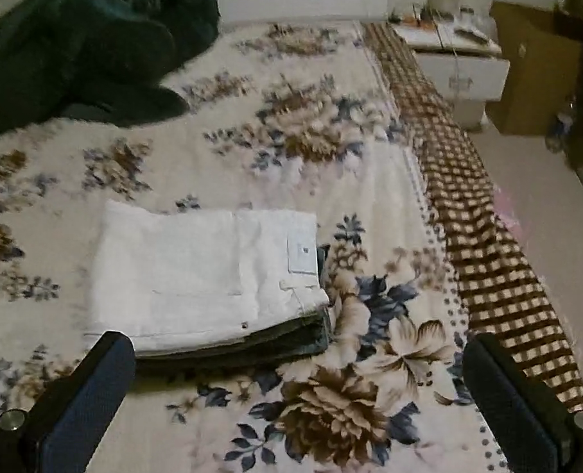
Depth estimate for the paper tag at [301, 248], please. (in meters) Return JSON.
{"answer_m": 0.451}

Of point [248, 93] and point [395, 229], which one is farther from the camera? Return JSON.
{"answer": "point [248, 93]"}

How far does the camera sit from point [58, 204] (meters)? Return JSON.
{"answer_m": 0.706}

